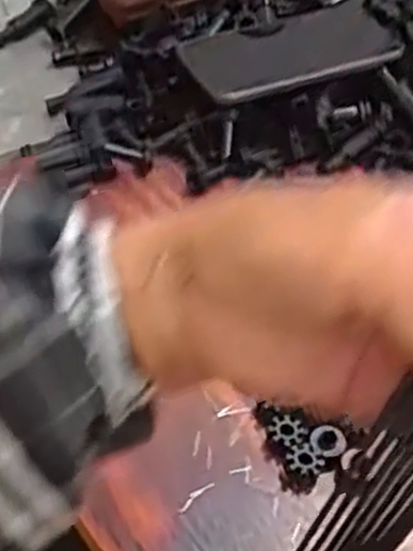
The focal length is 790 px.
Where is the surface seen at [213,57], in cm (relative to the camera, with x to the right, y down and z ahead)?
(0.5, -17.0, 64.7)

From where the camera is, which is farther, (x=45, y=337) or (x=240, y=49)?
(x=240, y=49)

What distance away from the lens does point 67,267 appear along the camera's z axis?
0.825ft

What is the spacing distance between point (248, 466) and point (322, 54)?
0.37 m

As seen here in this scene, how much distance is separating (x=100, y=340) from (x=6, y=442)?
0.04 metres

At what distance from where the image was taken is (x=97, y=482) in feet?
1.27

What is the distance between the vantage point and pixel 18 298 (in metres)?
0.23

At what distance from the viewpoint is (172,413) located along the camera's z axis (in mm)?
421

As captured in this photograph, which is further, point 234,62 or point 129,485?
point 234,62

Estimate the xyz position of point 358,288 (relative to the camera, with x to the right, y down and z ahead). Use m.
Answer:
(0.040, 0.004, 0.215)

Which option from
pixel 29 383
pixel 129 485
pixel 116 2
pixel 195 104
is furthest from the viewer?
pixel 116 2

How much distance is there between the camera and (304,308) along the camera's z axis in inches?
8.79

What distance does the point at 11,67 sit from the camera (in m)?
0.75

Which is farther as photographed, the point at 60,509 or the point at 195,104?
the point at 195,104

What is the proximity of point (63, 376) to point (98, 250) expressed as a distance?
0.04 metres

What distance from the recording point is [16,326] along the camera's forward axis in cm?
23.3

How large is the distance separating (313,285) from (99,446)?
0.13m

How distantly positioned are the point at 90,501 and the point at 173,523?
42 mm

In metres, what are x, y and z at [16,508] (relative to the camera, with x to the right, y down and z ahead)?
(-0.061, 0.075, 0.244)

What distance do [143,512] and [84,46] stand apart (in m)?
0.48

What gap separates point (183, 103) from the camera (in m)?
0.62

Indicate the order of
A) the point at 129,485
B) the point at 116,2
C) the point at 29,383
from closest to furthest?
1. the point at 29,383
2. the point at 129,485
3. the point at 116,2

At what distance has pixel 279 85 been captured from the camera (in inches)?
24.19
